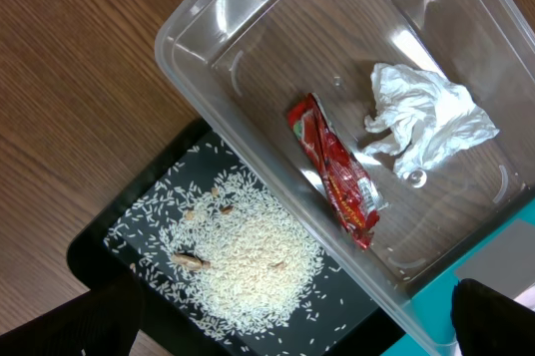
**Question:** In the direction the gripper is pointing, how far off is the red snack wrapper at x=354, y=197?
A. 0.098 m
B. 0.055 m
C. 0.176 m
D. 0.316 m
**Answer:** C.

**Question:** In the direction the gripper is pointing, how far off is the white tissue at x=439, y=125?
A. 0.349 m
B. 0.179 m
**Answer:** B.

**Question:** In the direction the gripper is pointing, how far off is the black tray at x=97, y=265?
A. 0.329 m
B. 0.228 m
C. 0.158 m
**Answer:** C.

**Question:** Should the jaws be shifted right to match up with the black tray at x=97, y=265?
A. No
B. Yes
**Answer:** A.

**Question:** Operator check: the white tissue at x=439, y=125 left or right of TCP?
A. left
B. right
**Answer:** B.

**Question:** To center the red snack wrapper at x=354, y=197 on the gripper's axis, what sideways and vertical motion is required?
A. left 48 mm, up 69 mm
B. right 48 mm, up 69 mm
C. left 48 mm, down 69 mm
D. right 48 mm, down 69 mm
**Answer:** D.

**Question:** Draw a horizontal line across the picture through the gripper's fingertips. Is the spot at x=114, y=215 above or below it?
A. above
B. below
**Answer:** A.

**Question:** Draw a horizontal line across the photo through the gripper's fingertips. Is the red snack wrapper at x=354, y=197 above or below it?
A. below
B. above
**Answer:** B.

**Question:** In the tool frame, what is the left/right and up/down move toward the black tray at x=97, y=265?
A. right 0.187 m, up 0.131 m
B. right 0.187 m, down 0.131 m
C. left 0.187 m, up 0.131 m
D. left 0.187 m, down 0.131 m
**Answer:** D.

